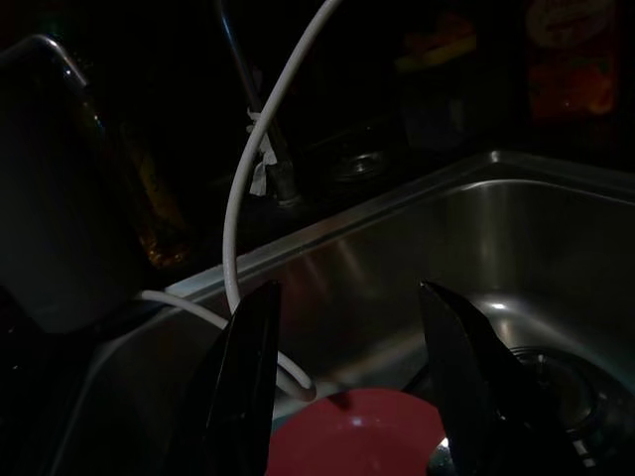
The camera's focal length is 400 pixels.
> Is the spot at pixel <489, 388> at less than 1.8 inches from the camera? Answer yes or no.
No.
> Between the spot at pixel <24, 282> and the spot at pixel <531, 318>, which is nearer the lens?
spot at pixel <24, 282>
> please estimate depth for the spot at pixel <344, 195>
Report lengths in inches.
19.3
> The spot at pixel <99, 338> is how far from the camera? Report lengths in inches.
16.4
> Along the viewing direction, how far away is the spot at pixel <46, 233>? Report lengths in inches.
13.8
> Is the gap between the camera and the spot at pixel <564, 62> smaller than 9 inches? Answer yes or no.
No.
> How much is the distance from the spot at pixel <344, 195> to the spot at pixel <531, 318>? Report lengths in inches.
10.5
